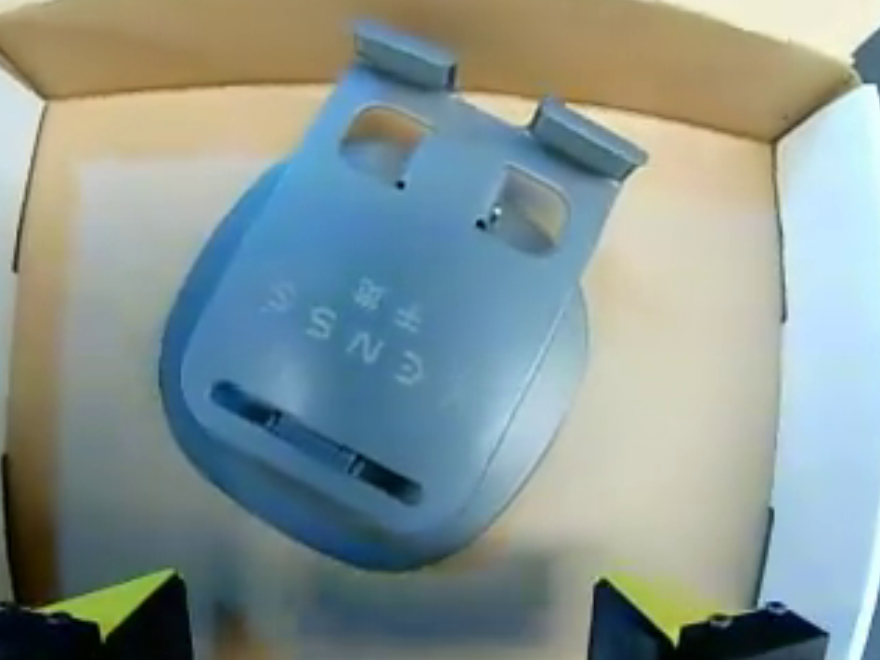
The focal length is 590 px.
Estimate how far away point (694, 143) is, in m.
0.12
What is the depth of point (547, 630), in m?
0.12
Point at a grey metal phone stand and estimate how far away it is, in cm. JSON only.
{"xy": [374, 374], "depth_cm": 10.0}
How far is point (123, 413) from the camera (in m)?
0.12
